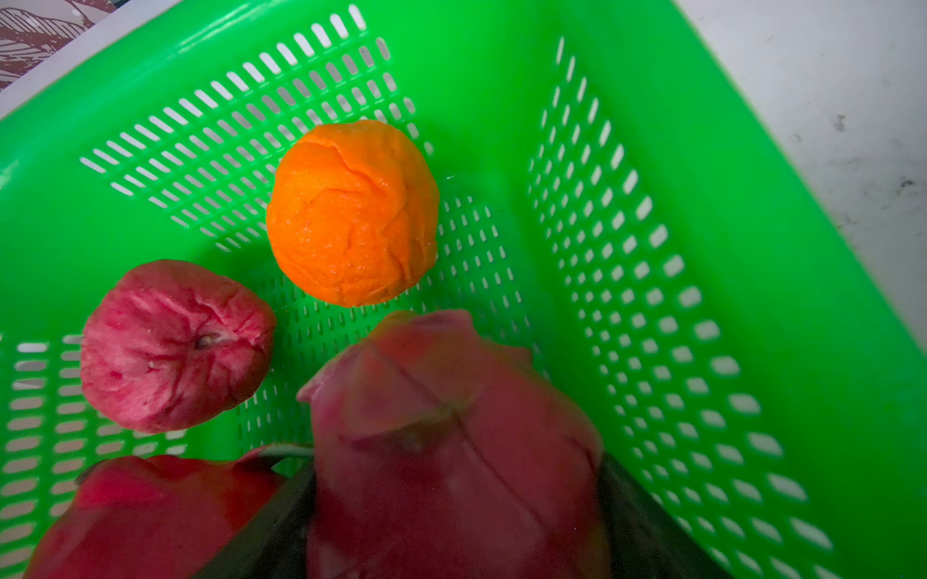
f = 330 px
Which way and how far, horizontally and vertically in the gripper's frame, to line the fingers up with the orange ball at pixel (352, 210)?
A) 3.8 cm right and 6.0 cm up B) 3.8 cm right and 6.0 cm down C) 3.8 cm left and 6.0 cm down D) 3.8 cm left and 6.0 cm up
D) 3.8 cm left and 6.0 cm up
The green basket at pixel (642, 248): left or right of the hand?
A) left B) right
B) right
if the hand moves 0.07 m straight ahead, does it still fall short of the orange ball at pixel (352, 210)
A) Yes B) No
B) No
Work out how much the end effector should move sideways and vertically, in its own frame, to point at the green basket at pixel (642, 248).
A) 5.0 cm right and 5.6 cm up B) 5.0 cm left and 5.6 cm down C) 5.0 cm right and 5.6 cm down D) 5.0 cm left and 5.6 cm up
A) 5.0 cm right and 5.6 cm up
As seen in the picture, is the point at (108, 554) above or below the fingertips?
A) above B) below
B) below
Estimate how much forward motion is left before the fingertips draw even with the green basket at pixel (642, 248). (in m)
0.024 m
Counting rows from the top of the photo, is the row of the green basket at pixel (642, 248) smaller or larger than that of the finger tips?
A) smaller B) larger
A) smaller
